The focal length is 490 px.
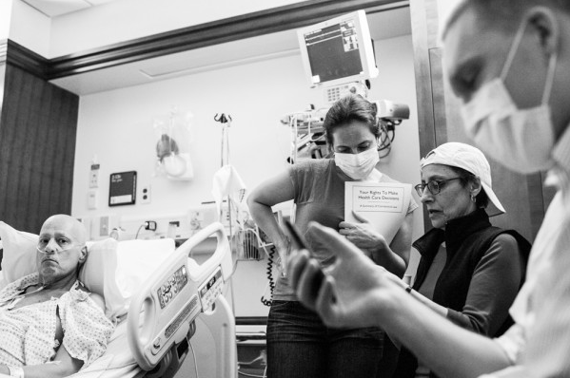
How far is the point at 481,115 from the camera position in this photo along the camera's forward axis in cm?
74

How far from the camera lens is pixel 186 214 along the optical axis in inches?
134

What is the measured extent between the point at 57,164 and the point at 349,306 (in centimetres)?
362

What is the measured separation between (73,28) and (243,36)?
1.53 meters

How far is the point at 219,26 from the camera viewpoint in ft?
10.7

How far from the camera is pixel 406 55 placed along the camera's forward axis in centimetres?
314

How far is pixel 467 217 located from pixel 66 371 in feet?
5.21

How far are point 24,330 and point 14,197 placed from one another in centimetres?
172

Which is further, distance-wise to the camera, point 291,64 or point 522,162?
point 291,64

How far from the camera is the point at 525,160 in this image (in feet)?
2.37

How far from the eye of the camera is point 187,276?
2.00 meters

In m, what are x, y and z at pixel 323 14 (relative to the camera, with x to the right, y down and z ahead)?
(0.23, -1.06, 2.99)

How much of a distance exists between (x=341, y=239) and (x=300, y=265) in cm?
13

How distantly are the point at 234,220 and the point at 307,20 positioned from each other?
1320 mm

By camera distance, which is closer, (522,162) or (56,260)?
(522,162)

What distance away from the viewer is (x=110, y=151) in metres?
3.89

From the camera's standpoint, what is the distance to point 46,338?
6.52 ft

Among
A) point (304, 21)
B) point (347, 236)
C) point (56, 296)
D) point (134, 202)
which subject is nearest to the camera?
point (347, 236)

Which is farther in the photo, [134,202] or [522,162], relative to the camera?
[134,202]

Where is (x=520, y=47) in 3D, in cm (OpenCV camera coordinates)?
(32, -19, 66)

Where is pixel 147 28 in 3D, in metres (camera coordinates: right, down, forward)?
(-0.99, -1.16, 3.58)

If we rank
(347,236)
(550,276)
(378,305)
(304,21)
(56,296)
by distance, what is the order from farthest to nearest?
(304,21) > (56,296) > (347,236) > (378,305) > (550,276)

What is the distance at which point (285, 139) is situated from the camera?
10.8 feet
